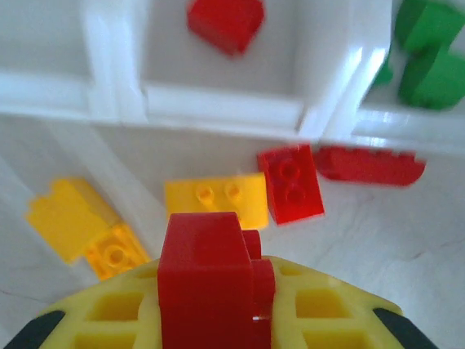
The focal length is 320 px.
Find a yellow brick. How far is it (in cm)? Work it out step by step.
Pixel: (239, 194)
Endpoints: (167, 208), (266, 200)
Size in pixels = sqrt((266 - 167)**2 + (208 - 200)**2) = 99 px
Actual size ~ 5.9 cm
Depth = focal length * actual size / size in pixels = 320 * 5.9 / 99 = 19.1 cm
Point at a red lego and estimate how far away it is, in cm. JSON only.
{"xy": [224, 11], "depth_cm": 19.1}
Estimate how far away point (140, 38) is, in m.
0.17
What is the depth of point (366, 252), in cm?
22.8
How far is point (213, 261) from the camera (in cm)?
6.1
